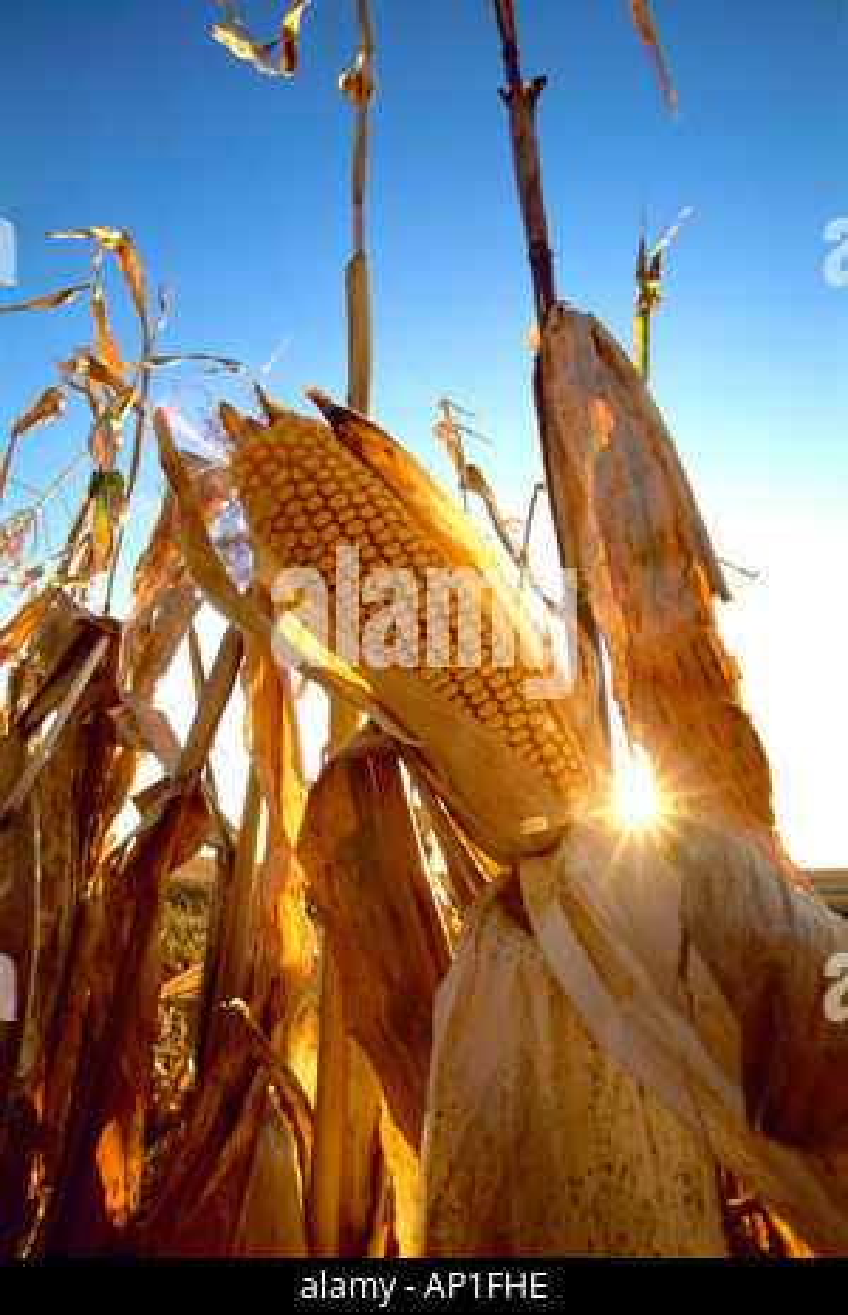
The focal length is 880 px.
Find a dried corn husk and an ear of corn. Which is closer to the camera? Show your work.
Dried corn husk: at (648, 578), depth ≈ 30.2 cm
Ear of corn: at (416, 626), depth ≈ 27.1 cm
Compare the depths: 27.1 < 30.2
Closer: ear of corn
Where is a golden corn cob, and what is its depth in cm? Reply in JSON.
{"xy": [385, 535], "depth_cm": 27.6}
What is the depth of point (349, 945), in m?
0.281
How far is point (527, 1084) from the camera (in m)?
0.207
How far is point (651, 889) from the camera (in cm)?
21.7
